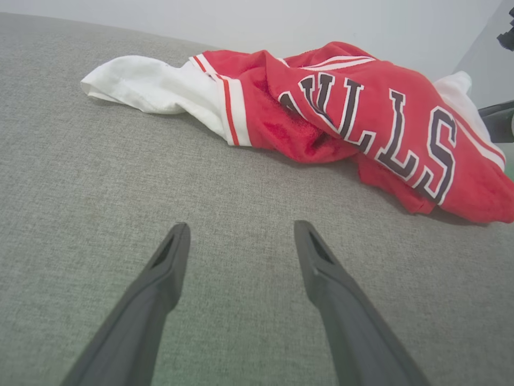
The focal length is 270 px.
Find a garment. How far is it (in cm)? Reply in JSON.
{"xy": [326, 105], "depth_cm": 17.5}
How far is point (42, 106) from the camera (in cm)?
20.7
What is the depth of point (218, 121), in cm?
20.4
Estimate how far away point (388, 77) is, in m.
0.175
